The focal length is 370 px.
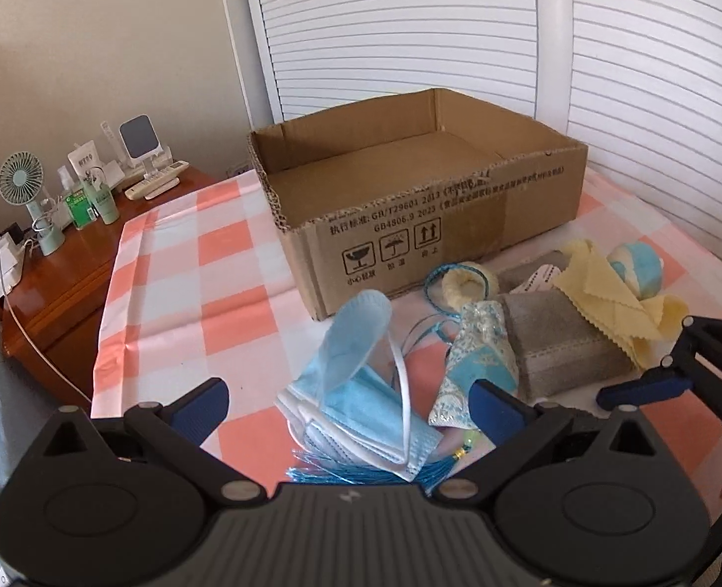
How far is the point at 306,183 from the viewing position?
14.98 inches

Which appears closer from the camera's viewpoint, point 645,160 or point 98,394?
point 98,394

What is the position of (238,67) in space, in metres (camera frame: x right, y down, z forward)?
(-0.326, -0.610, 0.823)

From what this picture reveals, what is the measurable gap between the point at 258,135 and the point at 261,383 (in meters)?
0.285

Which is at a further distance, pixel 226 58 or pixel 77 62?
pixel 226 58

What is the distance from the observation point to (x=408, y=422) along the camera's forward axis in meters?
0.173

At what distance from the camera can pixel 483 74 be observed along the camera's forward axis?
0.494 metres

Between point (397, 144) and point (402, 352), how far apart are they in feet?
0.998

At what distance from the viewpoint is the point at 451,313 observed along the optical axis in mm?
242

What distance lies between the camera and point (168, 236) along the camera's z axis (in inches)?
14.38

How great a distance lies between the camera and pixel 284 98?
2.908 feet

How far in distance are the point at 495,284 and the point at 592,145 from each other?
0.345 metres

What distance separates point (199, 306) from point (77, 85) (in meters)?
0.755

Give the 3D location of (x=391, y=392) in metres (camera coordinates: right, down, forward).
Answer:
(0.017, 0.054, 0.197)

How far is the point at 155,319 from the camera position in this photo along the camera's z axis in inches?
10.53

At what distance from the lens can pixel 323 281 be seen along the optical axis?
0.225m

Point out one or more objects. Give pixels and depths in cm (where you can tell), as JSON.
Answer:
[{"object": "empty cardboard box", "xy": [418, 199], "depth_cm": 21.4}, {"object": "wooden bedside table", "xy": [71, 269], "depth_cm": 45.9}, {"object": "crumpled blue face mask", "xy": [354, 383]}, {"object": "white slatted headboard", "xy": [453, 35], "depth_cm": 48.3}, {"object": "small fan", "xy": [22, 184]}]

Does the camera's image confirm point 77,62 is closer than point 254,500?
No
